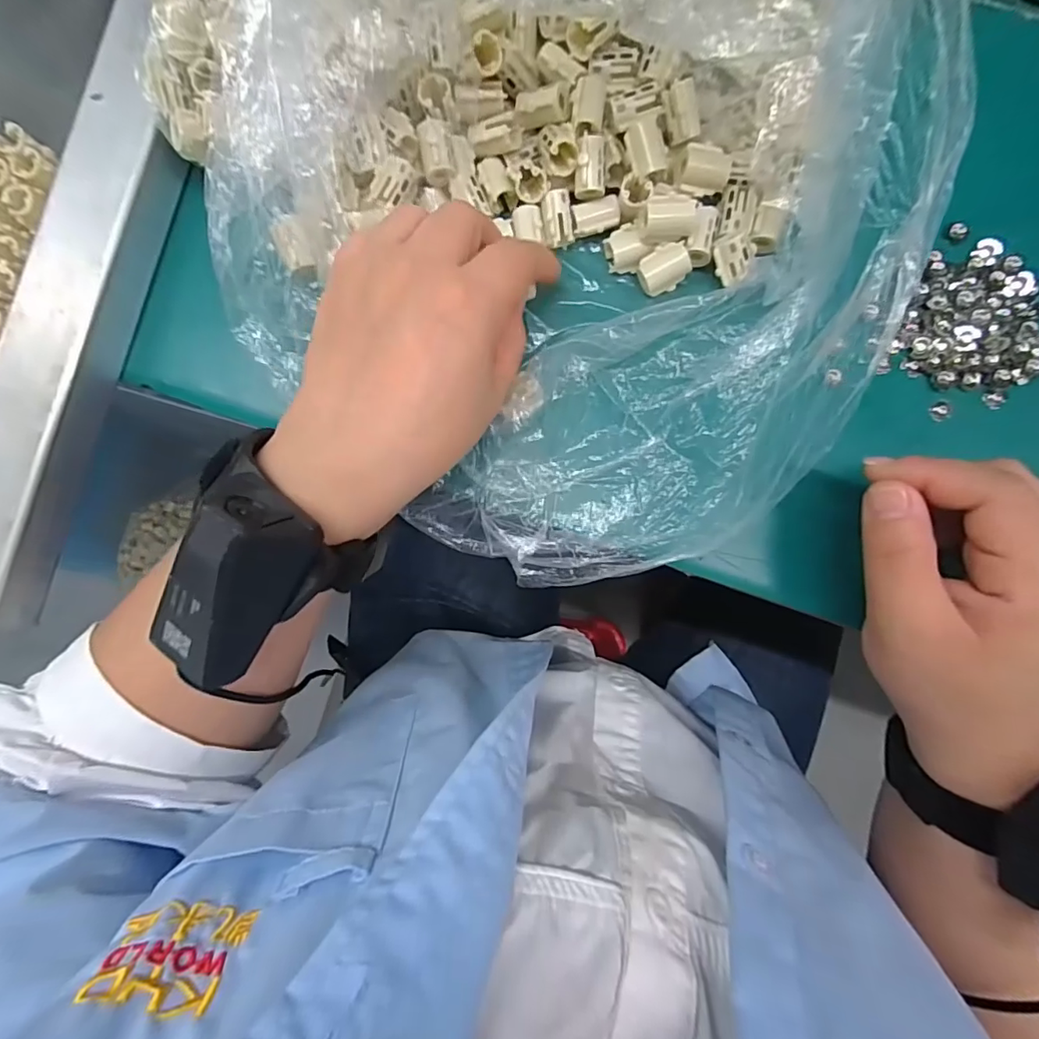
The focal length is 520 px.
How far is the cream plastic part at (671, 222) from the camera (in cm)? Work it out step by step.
Endpoints: (637, 220), (697, 220)
Physical span ≈ 2.6 cm
Apparent span = 697 − 637 = 60 px
Distance from the camera = focal length × physical span / apparent span = 520 × 2.6 / 60 = 22.5 cm
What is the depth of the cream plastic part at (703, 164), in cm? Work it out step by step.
Endpoints: (678, 161), (730, 172)
Physical span ≈ 2.4 cm
Apparent span = √((730 − 678)² + (172 − 161)²) = 53 px
Distance from the camera = focal length × physical span / apparent span = 520 × 2.4 / 53 = 23.5 cm
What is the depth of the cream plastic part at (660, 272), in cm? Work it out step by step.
Endpoints: (637, 279), (690, 258)
Physical span ≈ 2.7 cm
Apparent span = √((690 − 637)² + (279 − 258)²) = 57 px
Distance from the camera = focal length × physical span / apparent span = 520 × 2.7 / 57 = 24.6 cm
